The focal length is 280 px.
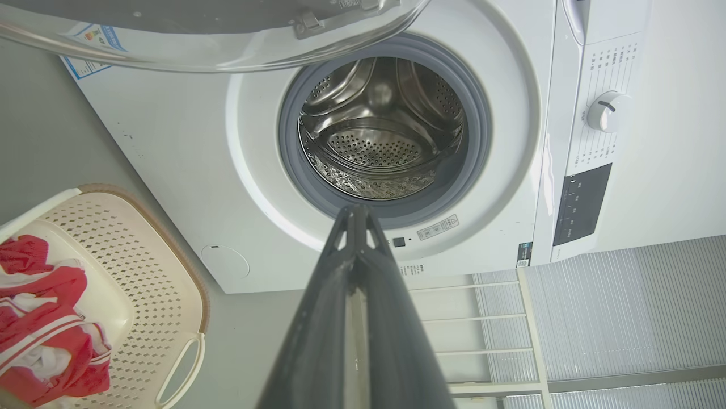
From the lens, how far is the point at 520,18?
1.112 ft

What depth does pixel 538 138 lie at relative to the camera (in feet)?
1.373

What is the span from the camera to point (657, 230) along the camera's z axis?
21.25 inches

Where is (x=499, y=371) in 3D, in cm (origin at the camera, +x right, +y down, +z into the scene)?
(97.2, 121.5, 189.6)

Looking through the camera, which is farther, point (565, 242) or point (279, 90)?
point (565, 242)

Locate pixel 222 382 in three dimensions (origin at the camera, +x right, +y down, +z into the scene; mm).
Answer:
(-340, 457, 672)

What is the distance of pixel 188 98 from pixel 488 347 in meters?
2.248

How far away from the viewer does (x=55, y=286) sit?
34.3cm

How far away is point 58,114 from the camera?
42.0 cm

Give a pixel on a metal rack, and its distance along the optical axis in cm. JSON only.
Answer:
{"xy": [532, 333], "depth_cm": 184.2}

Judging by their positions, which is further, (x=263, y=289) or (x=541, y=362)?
(x=541, y=362)

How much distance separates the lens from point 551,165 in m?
0.442

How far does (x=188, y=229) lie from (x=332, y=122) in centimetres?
48.3

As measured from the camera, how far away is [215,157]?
47.9 cm

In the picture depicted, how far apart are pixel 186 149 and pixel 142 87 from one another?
112 millimetres

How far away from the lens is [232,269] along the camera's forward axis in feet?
2.100

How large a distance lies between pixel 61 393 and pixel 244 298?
488mm

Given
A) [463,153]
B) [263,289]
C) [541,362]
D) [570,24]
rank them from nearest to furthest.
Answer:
1. [570,24]
2. [463,153]
3. [263,289]
4. [541,362]
